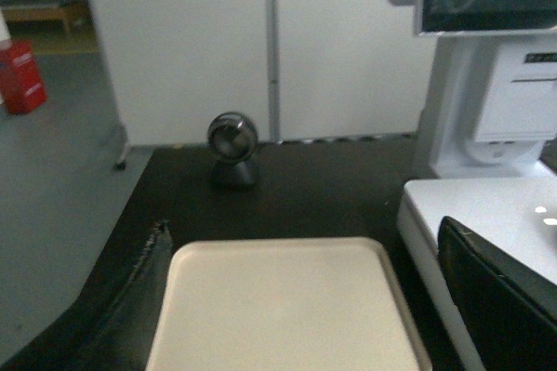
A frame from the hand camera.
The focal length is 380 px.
Q: Given the gripper's current pointing direction, how far ahead of the fingertips is the beige tray, in inches?
A: Around 9.1 in
Q: Figure out if the end effector must move up or down in its own image frame to point at the beige tray.
A: Down
